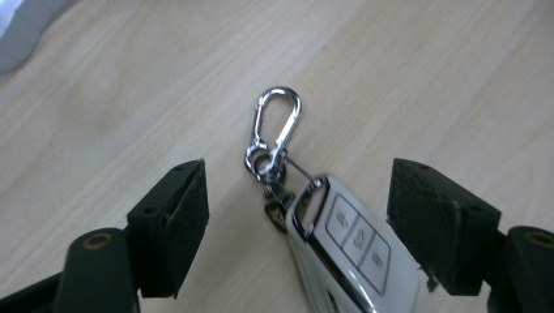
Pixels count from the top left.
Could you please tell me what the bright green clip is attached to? The clip is silver, not green; it's attached to the key fob.
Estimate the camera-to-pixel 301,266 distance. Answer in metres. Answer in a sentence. I'd estimate 0.131 m.
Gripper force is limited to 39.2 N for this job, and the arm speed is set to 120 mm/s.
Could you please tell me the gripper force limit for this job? 39.2 N
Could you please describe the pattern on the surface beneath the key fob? It has a light wood-grain pattern with faint streaks.
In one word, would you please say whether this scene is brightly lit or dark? Bright
